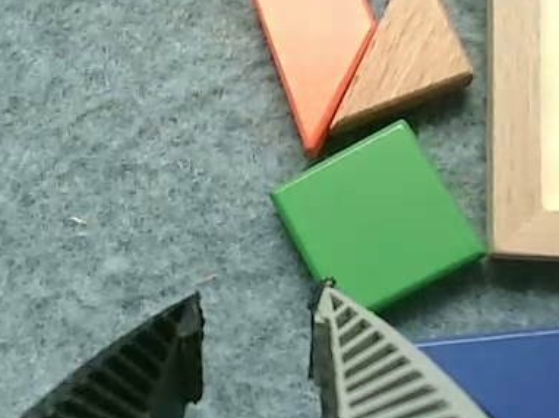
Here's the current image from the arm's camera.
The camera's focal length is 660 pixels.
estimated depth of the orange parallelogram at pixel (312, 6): 16.0 centimetres
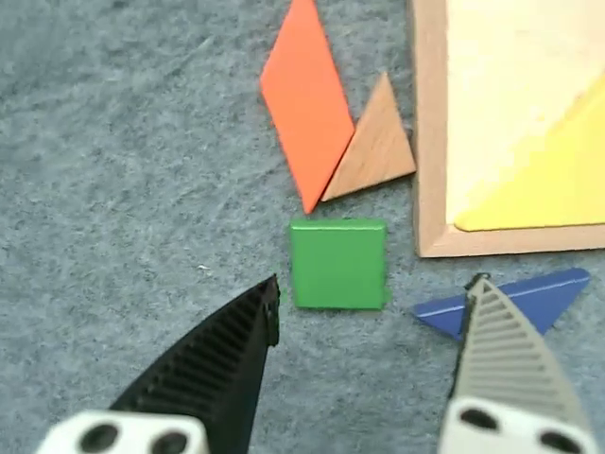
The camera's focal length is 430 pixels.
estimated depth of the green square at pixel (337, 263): 15.9 centimetres
